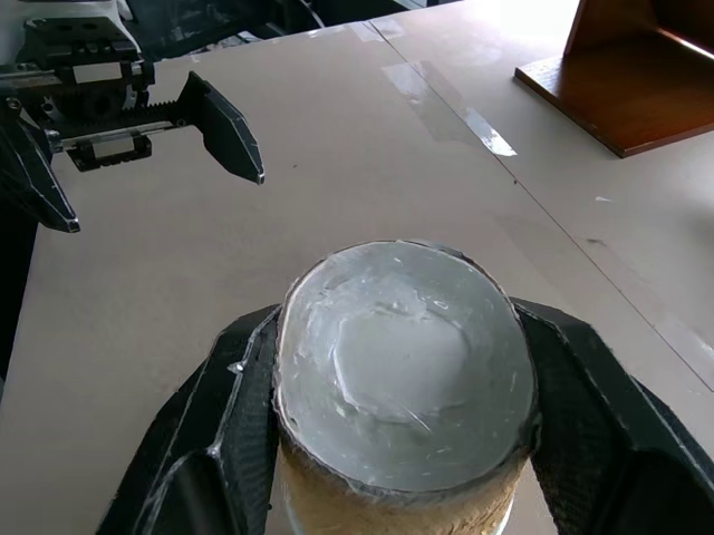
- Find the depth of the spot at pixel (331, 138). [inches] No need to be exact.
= 16
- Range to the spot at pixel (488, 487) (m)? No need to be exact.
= 0.07
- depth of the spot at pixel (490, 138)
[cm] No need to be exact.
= 39
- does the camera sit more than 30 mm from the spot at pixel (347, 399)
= Yep.
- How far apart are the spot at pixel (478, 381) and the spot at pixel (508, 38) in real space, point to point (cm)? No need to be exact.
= 54
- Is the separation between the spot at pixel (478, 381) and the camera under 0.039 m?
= Nope.
